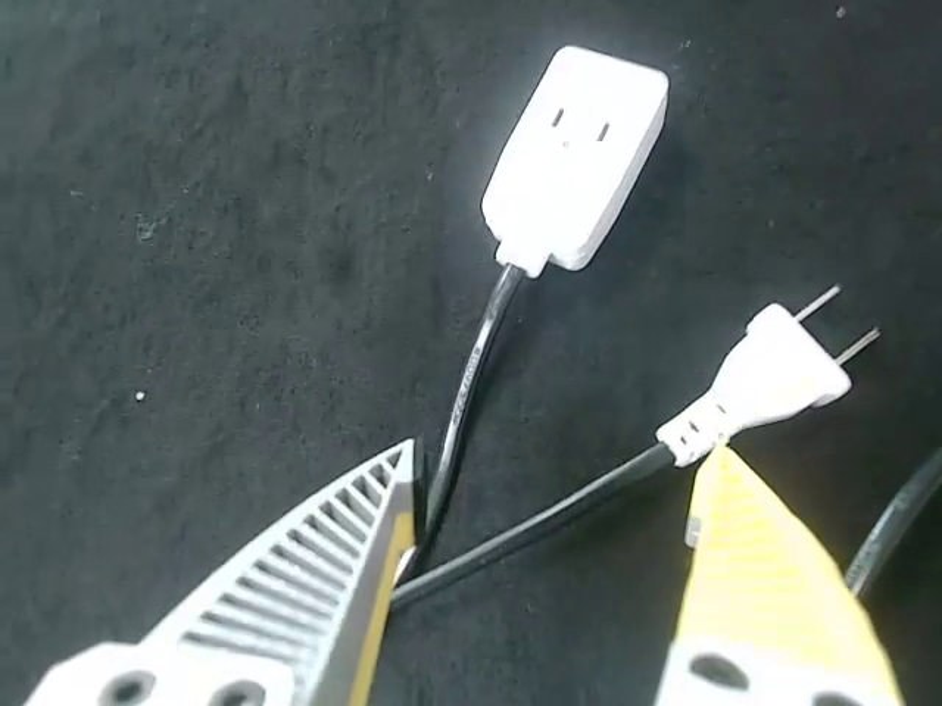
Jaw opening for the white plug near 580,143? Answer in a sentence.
The estimated width of the white plug near 580,143 is 32 millimetres.
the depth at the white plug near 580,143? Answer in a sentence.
From the lens, the white plug near 580,143 is about 160 millimetres away.
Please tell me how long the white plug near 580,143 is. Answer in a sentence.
The true length of the white plug near 580,143, not its pixel size, is 55 millimetres.
